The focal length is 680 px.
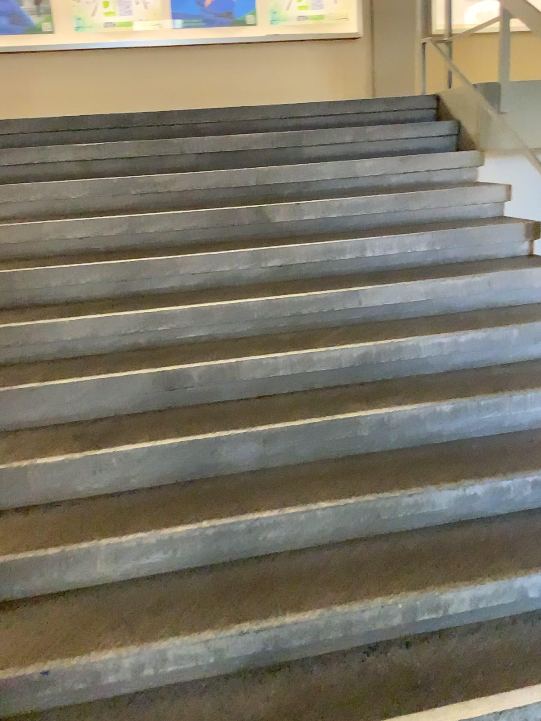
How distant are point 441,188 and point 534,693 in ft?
7.99

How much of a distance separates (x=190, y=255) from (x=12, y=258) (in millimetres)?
788

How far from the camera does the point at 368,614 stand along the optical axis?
192cm

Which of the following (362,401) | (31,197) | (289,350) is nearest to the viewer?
(362,401)

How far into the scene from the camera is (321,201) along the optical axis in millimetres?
3383

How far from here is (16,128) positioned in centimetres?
368

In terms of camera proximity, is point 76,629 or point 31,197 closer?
point 76,629

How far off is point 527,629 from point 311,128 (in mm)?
2840

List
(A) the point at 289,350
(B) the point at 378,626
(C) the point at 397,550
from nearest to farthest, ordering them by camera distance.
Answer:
1. (B) the point at 378,626
2. (C) the point at 397,550
3. (A) the point at 289,350

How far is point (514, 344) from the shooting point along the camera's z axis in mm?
2718

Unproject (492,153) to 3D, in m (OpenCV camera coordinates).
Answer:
(1.24, -1.15, 3.73)

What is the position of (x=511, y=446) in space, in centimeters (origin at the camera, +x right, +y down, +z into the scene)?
(87, 31, 243)

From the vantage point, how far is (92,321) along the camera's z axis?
271 centimetres

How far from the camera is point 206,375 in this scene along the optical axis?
8.32ft

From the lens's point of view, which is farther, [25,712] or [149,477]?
[149,477]

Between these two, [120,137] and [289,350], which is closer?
[289,350]

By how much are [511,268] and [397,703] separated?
2.01 meters

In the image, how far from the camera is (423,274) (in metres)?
3.05

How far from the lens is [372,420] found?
2.40 meters

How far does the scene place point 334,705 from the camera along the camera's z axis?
1767 mm

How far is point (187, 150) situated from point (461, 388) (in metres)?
2.02

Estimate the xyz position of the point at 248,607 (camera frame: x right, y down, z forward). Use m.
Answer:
(-0.06, 0.69, 1.91)

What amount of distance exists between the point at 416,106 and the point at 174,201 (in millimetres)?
1718
